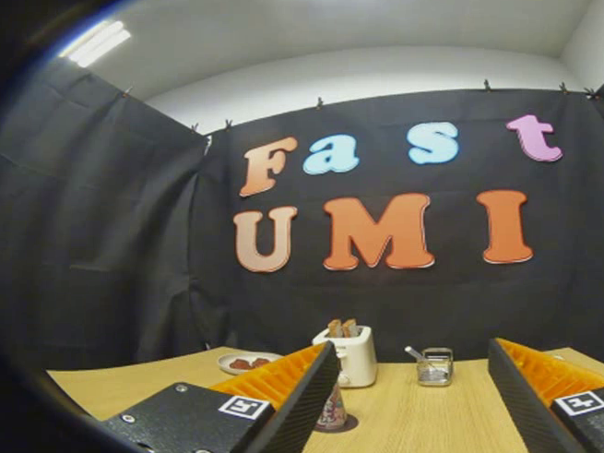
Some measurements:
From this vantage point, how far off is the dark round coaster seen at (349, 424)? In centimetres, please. 47.3 centimetres
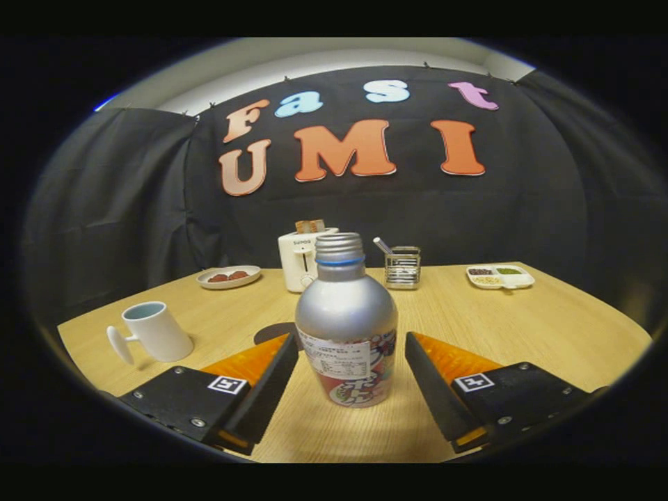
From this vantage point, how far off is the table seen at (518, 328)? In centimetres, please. 25.5 centimetres
